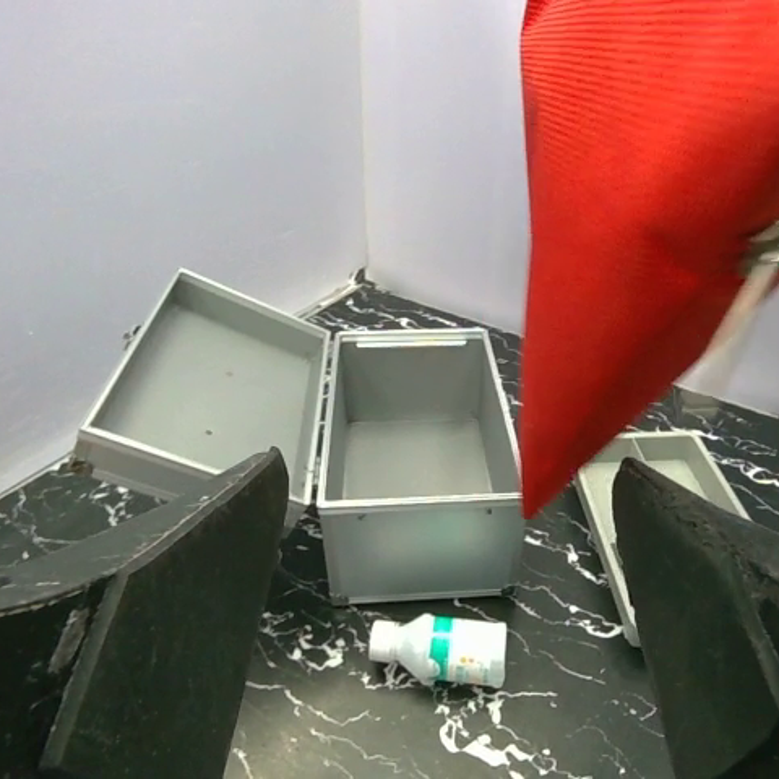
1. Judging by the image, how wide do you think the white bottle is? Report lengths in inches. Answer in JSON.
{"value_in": 1.7}
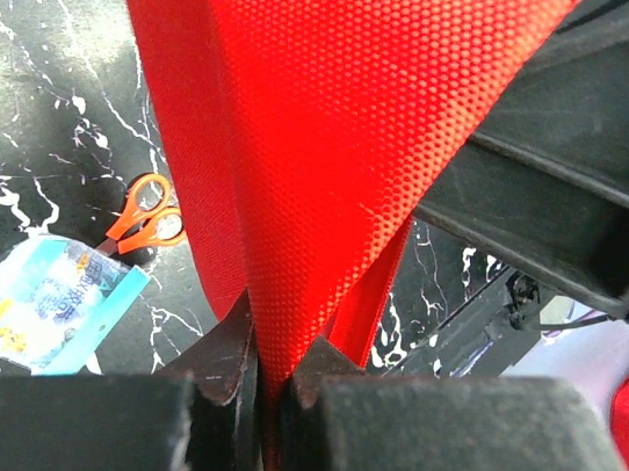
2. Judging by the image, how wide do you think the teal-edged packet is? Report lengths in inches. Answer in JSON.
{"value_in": 2.6}
